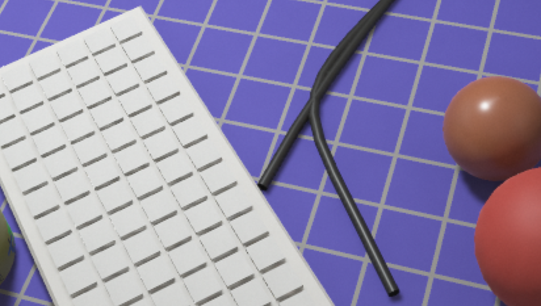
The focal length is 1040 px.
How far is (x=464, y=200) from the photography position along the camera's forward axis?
59.0 cm

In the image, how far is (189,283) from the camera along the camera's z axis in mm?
553

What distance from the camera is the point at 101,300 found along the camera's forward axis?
21.67 inches

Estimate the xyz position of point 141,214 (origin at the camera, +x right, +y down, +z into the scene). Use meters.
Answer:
(-0.073, 0.035, 0.583)

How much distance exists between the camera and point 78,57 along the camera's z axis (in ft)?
2.133

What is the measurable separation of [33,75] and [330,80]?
0.186m

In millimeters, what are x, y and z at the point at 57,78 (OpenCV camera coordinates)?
(-133, -47, 642)

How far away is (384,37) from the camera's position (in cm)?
66.3

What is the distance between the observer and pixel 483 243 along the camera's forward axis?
51.9cm

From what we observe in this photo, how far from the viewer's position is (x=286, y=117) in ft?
2.074

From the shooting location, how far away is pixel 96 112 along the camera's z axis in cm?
62.4

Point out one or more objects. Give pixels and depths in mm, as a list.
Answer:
- ball (497,128): 553 mm
